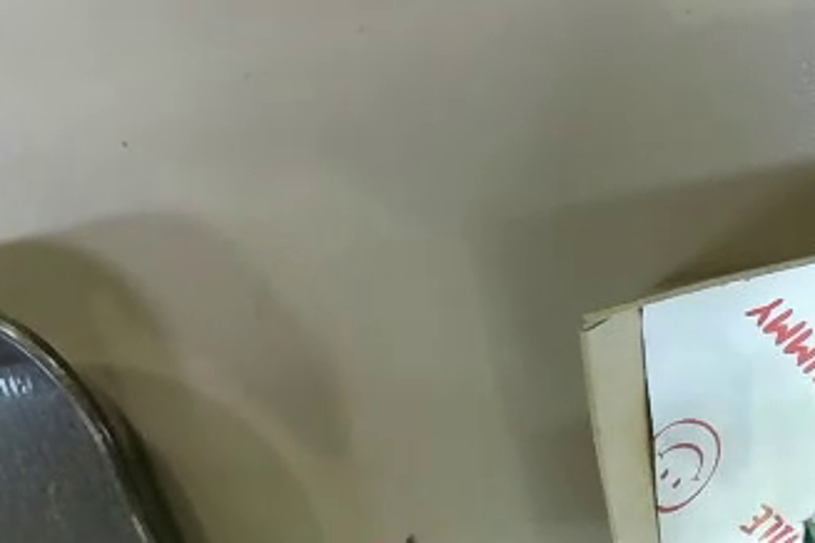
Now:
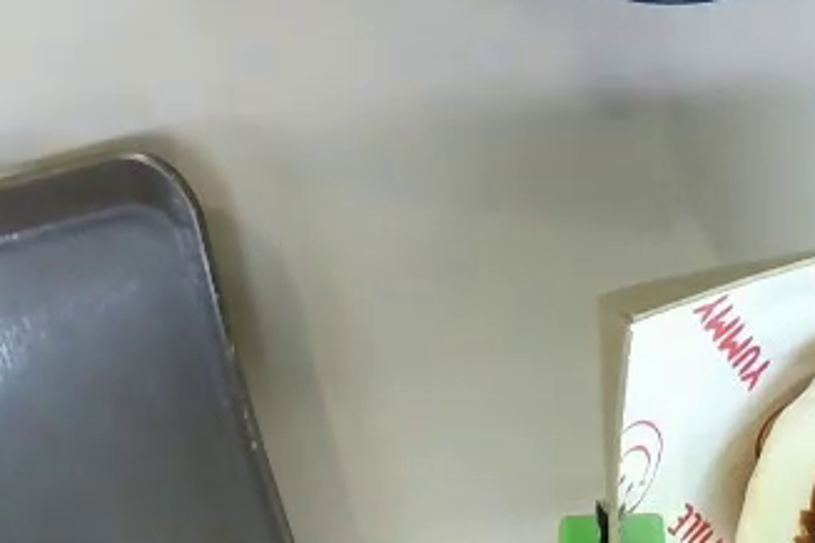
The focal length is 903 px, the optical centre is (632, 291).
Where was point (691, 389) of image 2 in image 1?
moved
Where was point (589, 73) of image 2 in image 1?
out of view
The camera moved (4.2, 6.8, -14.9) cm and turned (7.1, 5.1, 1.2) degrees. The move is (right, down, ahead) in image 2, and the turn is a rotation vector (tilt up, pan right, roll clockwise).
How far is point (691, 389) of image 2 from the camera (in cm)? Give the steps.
Same point in image 1: it moved, so can't triangulate
Depth ≈ 15.1 cm
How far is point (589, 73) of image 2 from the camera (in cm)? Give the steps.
Same point in image 1: out of view, so can't triangulate
Depth ≈ 30.5 cm
